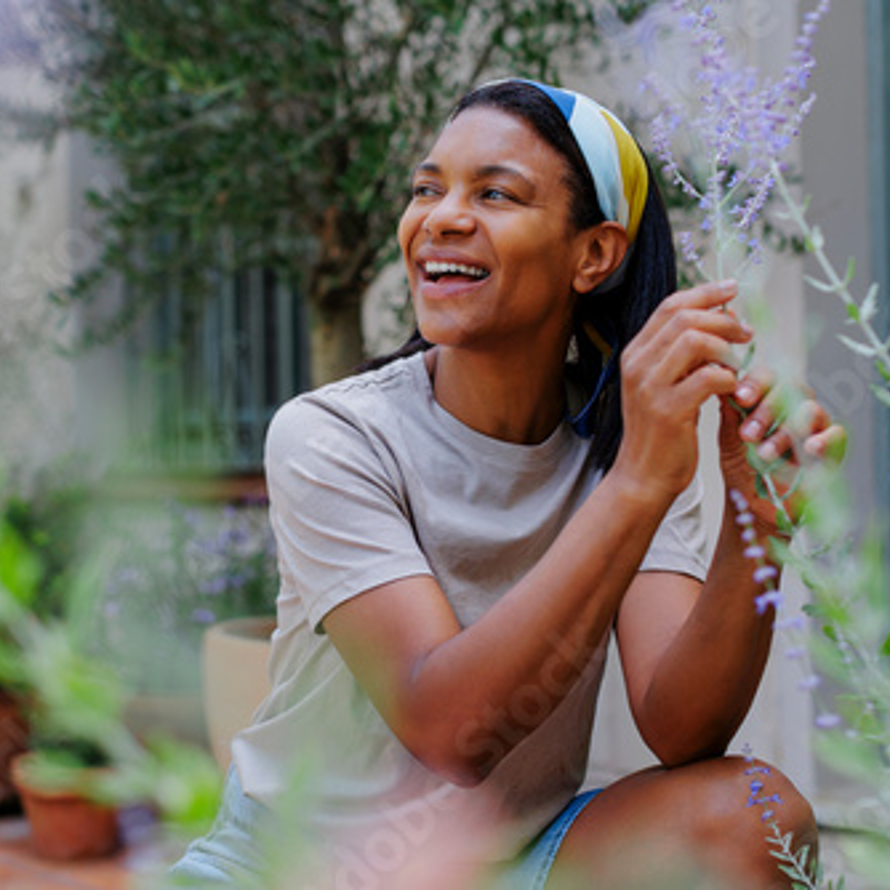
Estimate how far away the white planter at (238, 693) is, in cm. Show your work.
Edge pixels: (239, 619), (224, 769)
Real size: about 31.1 cm
Size in the image = sqrt((239 - 224)^2 + (769 - 619)^2) = 151 px
Focal length: about 1360 px
Distance from the camera = focal length * real size / size in the image = 1360 * 31.1 / 151 = 280.1 cm
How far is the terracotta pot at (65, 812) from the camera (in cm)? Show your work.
Edge pixels: (11, 775), (120, 846)
Real size: about 31.8 cm
Size in the image = sqrt((120 - 11)^2 + (846 - 775)^2) = 130 px
Distance from the camera = focal length * real size / size in the image = 1360 * 31.8 / 130 = 332.7 cm
